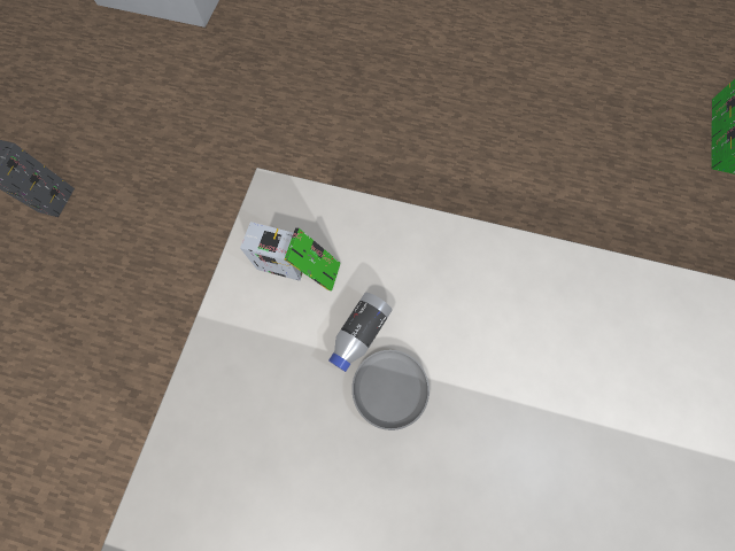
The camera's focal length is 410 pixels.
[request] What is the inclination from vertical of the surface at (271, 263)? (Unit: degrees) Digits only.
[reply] 0
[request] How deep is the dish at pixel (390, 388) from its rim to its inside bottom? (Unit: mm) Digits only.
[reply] 15
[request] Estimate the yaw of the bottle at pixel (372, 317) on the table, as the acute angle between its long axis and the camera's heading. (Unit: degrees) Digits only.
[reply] 33
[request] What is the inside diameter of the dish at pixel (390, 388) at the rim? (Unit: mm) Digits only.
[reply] 105
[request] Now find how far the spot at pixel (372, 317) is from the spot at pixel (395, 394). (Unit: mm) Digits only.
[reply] 117
